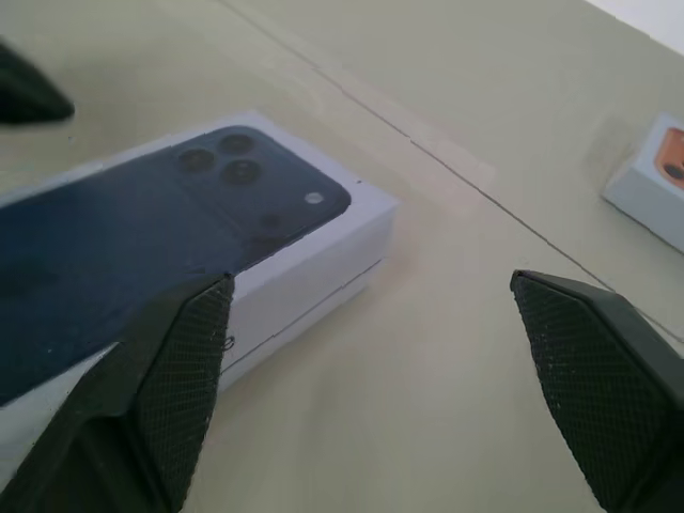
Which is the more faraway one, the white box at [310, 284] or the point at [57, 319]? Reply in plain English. The white box at [310, 284] is more distant.
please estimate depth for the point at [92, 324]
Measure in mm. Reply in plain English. 109 millimetres from the camera.
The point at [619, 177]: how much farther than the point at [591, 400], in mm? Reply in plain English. Just about 194 millimetres.
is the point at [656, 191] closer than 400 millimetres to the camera yes
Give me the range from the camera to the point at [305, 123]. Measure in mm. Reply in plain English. 257 millimetres.
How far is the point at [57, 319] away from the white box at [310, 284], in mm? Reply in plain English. 76 millimetres or so.
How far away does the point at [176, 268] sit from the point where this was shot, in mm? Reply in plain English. About 128 millimetres from the camera.
